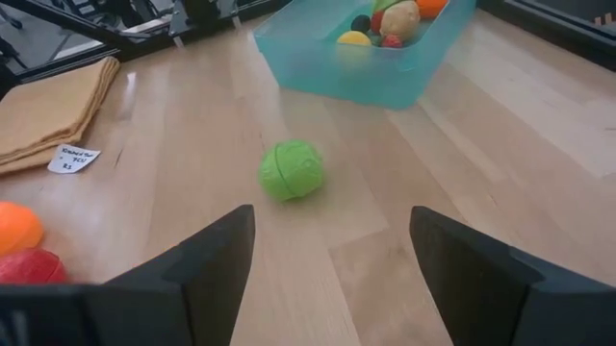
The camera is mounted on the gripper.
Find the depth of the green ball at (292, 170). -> about 238 millimeters
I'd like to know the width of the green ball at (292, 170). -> about 51 millimeters
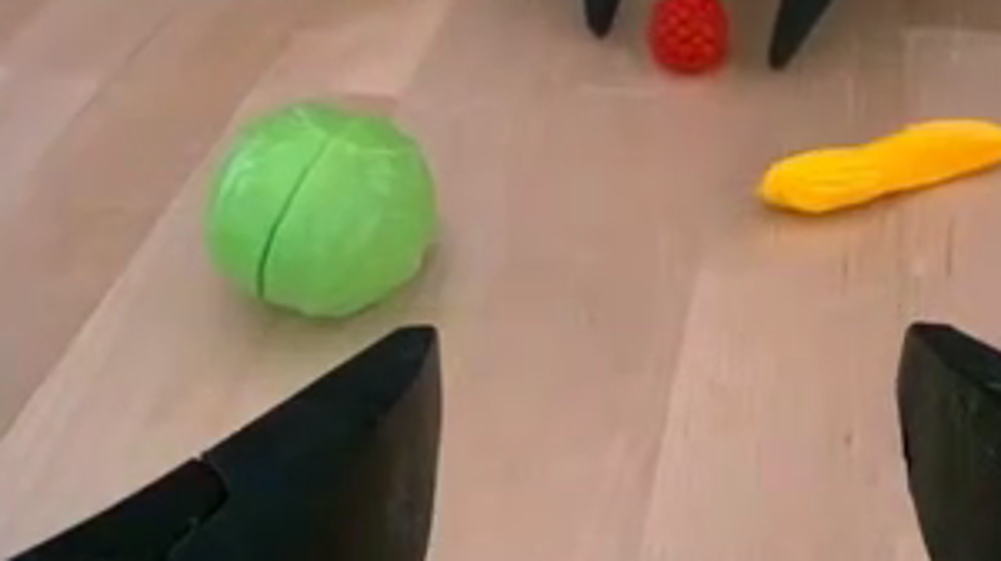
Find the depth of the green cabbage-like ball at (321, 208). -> about 230 millimeters
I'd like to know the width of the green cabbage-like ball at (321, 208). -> about 51 millimeters
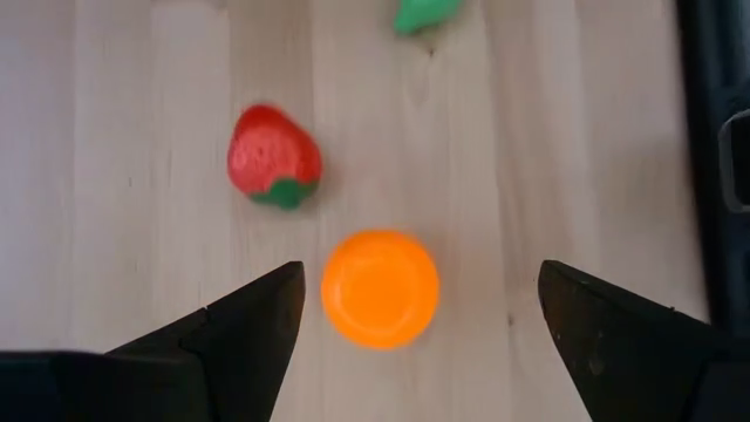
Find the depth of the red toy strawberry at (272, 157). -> about 162 millimeters
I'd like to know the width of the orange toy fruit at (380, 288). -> about 49 millimeters
